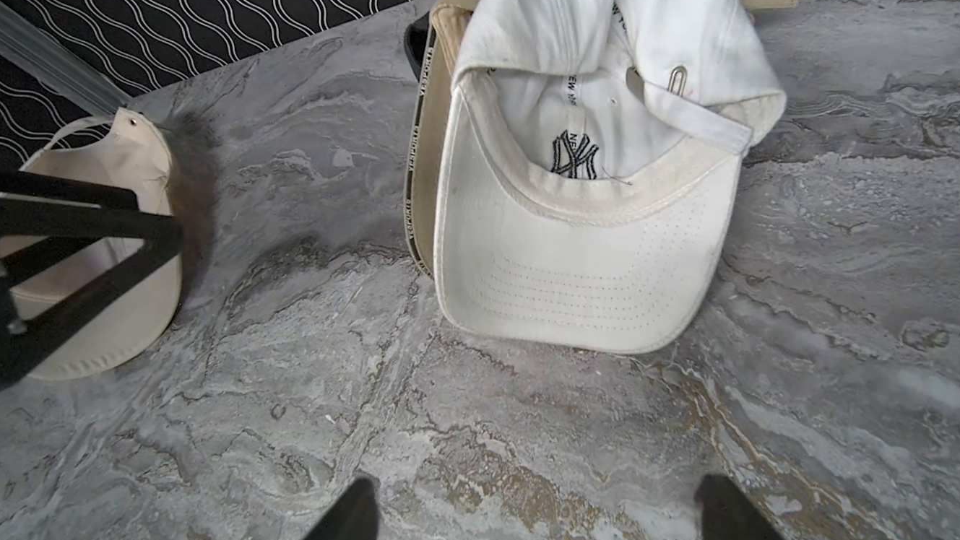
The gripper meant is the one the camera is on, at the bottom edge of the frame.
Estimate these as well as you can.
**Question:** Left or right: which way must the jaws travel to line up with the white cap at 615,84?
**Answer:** right

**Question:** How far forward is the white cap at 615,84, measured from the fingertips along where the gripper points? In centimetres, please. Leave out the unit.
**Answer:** 28.3

